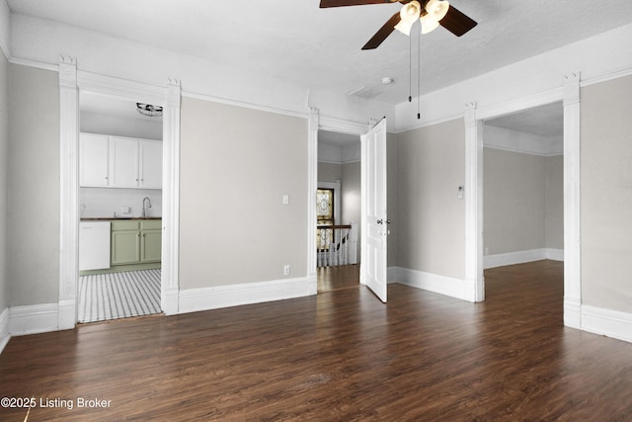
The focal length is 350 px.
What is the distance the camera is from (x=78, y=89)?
3512 mm

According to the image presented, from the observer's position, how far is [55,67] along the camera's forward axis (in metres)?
3.39

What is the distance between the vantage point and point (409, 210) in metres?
5.61

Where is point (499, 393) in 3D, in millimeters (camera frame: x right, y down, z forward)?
(1170, 1167, 2256)

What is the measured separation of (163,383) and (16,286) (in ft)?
6.56

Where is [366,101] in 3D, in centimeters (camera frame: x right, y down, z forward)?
(79, -170, 548)

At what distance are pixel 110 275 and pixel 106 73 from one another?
157 inches

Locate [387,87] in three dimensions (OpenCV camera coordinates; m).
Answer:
(1.01, -1.74, 4.98)

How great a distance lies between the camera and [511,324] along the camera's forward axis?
12.0ft

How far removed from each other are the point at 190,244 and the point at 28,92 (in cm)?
208

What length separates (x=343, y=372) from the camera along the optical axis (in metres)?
2.54

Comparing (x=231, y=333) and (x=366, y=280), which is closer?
(x=231, y=333)

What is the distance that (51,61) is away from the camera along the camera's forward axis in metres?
3.37

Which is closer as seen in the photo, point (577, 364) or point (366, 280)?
point (577, 364)

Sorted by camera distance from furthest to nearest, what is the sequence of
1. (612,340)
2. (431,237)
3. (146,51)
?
(431,237)
(146,51)
(612,340)

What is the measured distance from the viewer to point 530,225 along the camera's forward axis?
804 centimetres

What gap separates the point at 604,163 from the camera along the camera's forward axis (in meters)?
3.39

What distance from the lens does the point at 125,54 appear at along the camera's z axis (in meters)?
3.72

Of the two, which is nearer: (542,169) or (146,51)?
(146,51)

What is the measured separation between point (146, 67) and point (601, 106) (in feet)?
15.3

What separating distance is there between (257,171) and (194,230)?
3.50ft

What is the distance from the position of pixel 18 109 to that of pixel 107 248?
3651mm

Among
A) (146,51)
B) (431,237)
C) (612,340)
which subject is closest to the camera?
(612,340)
